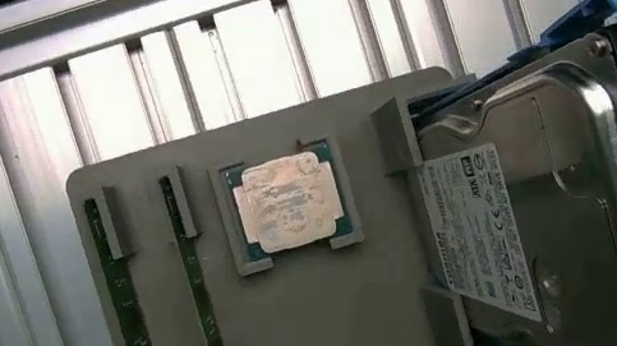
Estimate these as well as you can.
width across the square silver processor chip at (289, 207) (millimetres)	48
